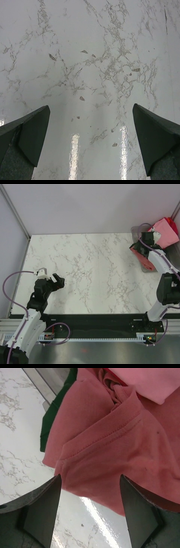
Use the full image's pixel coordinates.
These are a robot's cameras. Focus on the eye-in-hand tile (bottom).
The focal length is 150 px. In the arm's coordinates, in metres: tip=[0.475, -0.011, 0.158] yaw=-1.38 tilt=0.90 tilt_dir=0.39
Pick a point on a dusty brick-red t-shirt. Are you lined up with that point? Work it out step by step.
Dusty brick-red t-shirt: at (122, 447)
Going straight down, the gripper lands at: (93, 477)
Gap right in the picture: about 0.032 m
Gap up in the picture: about 0.034 m
Picture right, in the arm's axes = (cos(yaw), sin(yaw)) = (cos(-1.38), sin(-1.38)) = (0.190, -0.982)
Picture up, in the arm's axes = (-sin(yaw), cos(yaw)) = (0.982, 0.190)
Move = gap right * picture right + gap up * picture up = 0.032 * (0.190, -0.982) + 0.034 * (0.982, 0.190) = (0.039, -0.025) m
New position = tip + move = (0.475, -0.011) + (0.039, -0.025) = (0.514, -0.036) m
Length of the move = sqrt(0.039^2 + (-0.025)^2) = 0.046 m
Lined up (within 0.02 m)? 0.046 >= 0.02, so no
